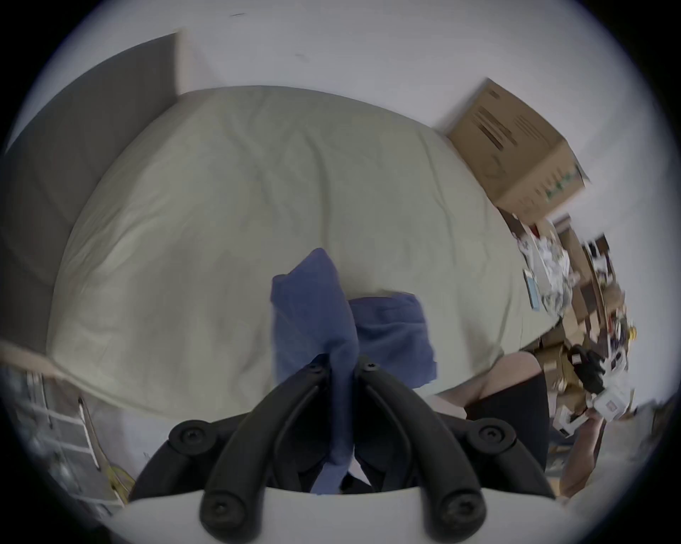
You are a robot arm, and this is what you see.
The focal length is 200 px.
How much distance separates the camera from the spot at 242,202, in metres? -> About 0.35 metres from the camera.
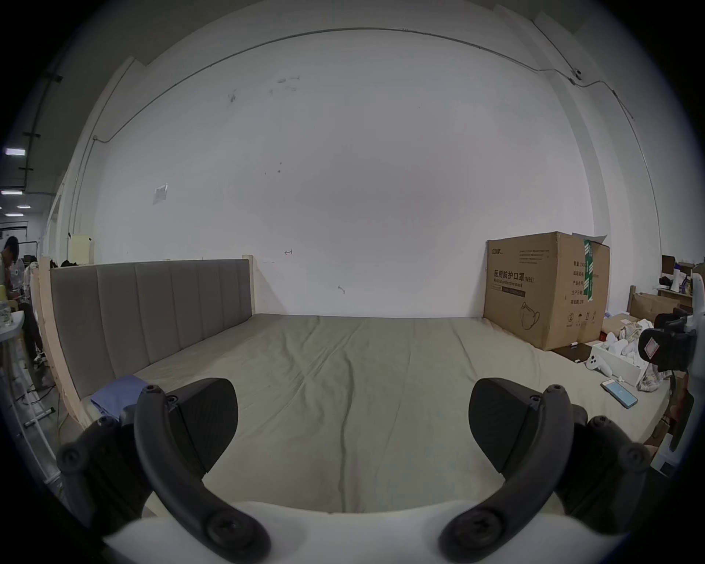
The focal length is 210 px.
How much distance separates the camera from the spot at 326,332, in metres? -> About 0.97 metres from the camera.
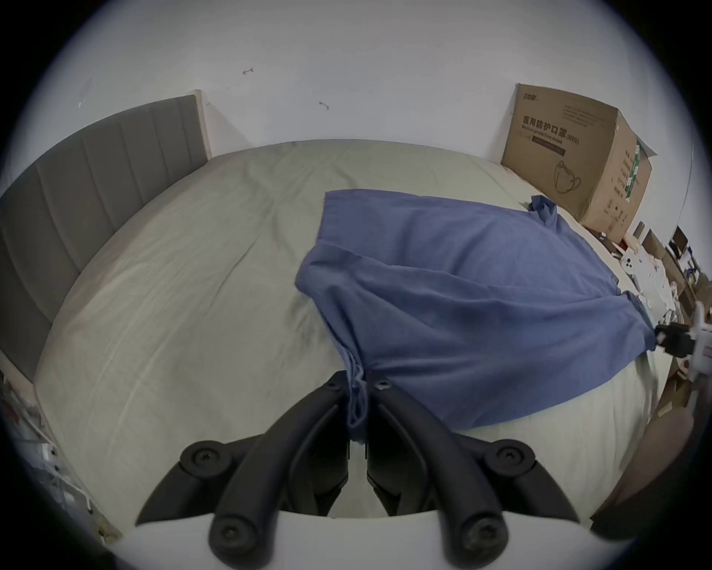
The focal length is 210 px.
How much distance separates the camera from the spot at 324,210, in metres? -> About 0.29 metres from the camera.
